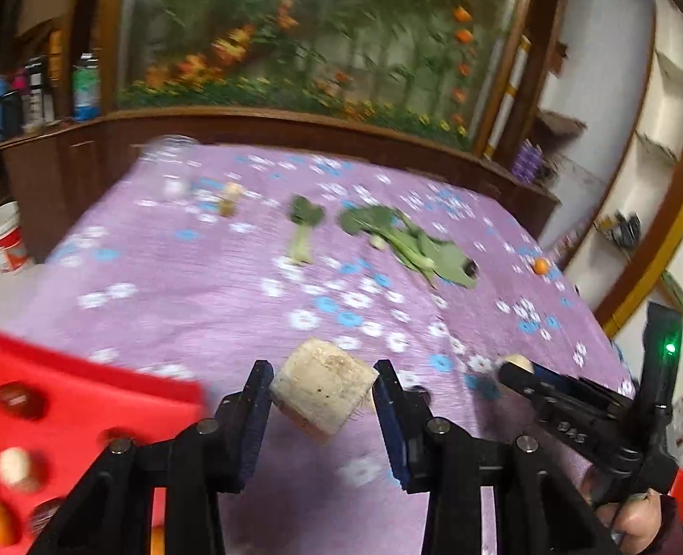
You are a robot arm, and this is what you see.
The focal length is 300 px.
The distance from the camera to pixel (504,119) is 133.7 cm.
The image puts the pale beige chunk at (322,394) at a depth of 9.6 cm.
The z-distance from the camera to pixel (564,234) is 127.3 cm.
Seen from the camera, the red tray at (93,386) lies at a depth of 15.7 cm.
